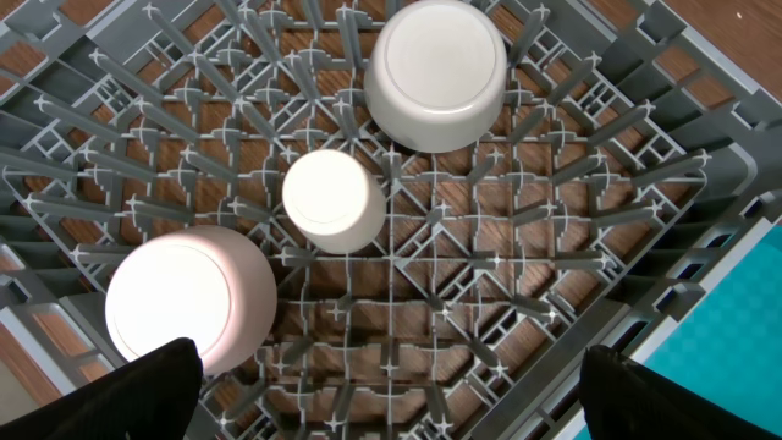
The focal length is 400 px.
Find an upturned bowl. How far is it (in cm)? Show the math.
Pixel: (436, 73)
Opposite edges: (364, 76), (506, 76)
Apparent size = 506 - 364 = 142 px
Actual size ≈ 10.6 cm
Distance from the camera = focal length · actual size / apparent size = 400 · 10.6 / 142 = 29.9 cm
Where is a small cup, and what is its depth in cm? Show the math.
Pixel: (326, 199)
Opposite edges: (302, 232), (366, 169)
Apparent size = √((366 - 302)² + (232 - 169)²) = 90 px
Actual size ≈ 5.8 cm
Distance from the camera = focal length · actual size / apparent size = 400 · 5.8 / 90 = 25.8 cm
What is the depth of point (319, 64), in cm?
37.8
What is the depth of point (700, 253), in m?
0.293
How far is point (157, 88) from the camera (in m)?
0.368
